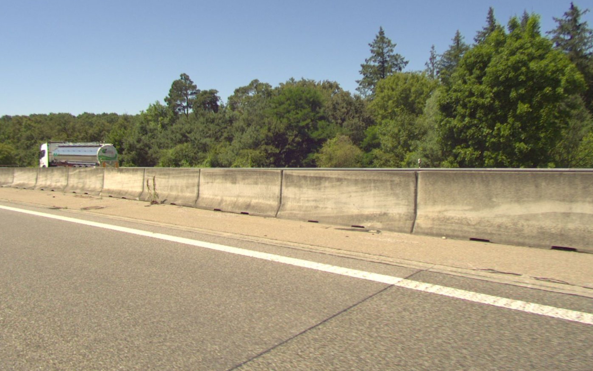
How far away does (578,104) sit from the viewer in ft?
89.7

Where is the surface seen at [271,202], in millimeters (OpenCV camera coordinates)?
(-648, 406, 10648)

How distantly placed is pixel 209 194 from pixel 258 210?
2.16 meters

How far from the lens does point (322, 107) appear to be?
5432 centimetres

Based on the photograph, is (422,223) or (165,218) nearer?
(422,223)

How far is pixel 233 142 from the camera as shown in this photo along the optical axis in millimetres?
56363

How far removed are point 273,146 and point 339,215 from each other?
126 feet

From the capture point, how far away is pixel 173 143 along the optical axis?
2366 inches

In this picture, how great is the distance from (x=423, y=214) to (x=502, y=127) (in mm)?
21761

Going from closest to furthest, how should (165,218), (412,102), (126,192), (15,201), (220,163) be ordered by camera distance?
(165,218) → (126,192) → (15,201) → (220,163) → (412,102)

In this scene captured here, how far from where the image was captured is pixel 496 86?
89.0 ft

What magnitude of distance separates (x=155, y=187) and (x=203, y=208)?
10.1 feet

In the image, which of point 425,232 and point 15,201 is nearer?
point 425,232

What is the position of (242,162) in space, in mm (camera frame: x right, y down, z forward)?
(-5827, -2427, 44884)

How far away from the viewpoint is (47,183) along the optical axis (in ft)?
68.5

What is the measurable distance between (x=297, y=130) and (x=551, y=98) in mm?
28315

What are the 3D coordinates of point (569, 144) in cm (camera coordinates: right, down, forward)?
(1798, -267, 2890)

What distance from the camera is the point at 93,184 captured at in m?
18.0

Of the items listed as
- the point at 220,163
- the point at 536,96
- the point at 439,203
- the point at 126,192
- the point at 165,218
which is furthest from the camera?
the point at 220,163

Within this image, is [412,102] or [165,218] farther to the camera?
[412,102]

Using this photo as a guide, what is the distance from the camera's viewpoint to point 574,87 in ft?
89.6

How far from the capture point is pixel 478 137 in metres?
28.2

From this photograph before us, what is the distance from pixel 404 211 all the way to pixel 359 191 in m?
1.06
